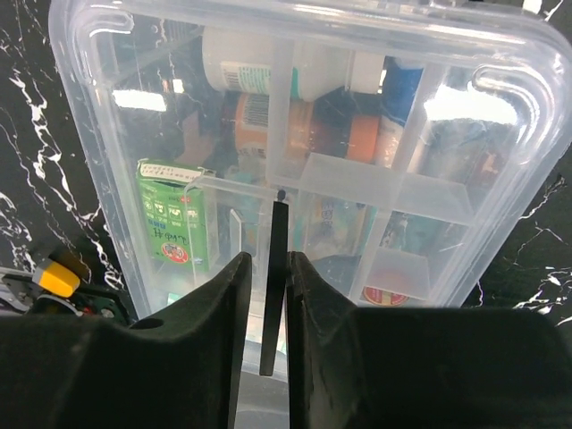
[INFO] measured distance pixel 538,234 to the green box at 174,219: 10.6 inches
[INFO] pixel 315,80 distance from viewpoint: 8.7 inches
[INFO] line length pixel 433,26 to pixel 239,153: 7.0 inches
